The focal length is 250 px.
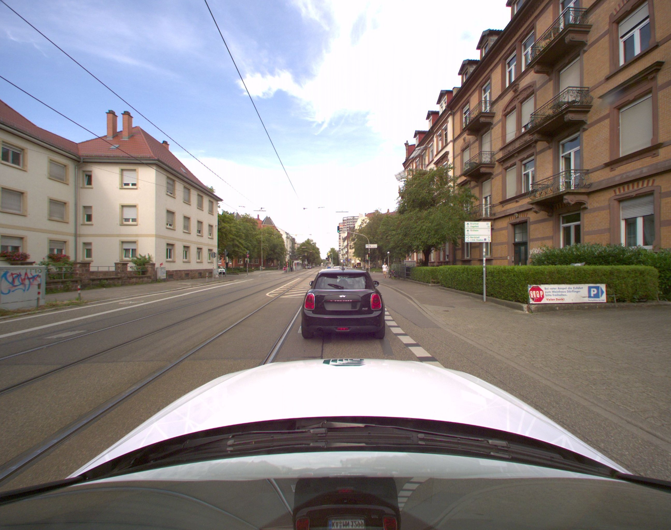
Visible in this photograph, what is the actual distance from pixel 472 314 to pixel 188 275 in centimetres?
2726

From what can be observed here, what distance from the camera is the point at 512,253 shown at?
1591 centimetres

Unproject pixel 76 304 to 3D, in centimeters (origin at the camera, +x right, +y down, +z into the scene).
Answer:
(-1051, 161, 1002)

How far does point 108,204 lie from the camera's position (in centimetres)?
2088

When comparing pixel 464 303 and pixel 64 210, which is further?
pixel 64 210

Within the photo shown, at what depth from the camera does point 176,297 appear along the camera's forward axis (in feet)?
40.4

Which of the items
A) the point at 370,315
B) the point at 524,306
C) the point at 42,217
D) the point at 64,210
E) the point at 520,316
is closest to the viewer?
the point at 370,315

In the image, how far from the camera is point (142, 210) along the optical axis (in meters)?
21.0

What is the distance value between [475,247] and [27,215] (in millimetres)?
32109

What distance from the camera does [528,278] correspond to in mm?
7500

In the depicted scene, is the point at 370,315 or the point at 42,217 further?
the point at 42,217

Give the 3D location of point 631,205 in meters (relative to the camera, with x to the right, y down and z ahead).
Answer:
(11.38, -2.25, 9.80)

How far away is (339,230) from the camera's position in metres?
32.5

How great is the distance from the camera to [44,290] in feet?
30.8

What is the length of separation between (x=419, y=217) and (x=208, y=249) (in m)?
25.5

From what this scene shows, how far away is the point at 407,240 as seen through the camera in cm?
1778

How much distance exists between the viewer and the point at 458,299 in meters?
10.2

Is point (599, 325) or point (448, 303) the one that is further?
point (448, 303)

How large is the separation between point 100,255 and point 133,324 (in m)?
20.5

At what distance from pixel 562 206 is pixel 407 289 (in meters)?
8.59

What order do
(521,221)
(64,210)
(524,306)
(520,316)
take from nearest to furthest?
1. (520,316)
2. (524,306)
3. (521,221)
4. (64,210)

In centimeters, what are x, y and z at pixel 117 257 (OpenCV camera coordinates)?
(-1858, -53, 2091)

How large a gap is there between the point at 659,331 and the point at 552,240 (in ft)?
30.6
